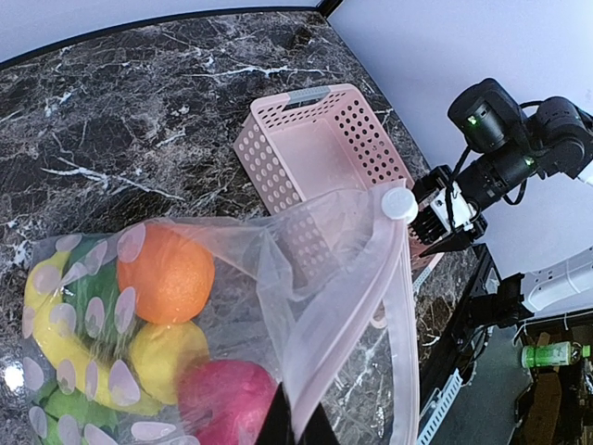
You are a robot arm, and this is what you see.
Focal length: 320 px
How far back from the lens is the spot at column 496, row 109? 0.27 metres
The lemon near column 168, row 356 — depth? 0.21 metres
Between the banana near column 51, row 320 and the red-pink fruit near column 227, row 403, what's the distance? 0.17 metres
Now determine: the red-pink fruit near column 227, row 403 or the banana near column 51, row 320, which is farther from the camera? the banana
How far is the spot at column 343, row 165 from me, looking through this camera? 0.50 metres
